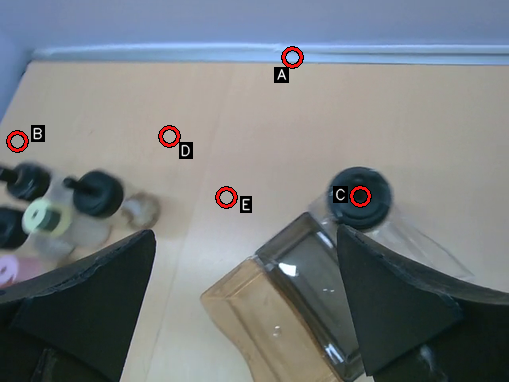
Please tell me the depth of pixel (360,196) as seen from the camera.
293 millimeters

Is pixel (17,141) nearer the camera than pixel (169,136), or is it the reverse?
pixel (169,136)

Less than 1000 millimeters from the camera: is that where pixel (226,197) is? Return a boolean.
true

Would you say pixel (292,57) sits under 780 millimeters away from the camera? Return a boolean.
true

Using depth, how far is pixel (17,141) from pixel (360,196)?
667 millimeters

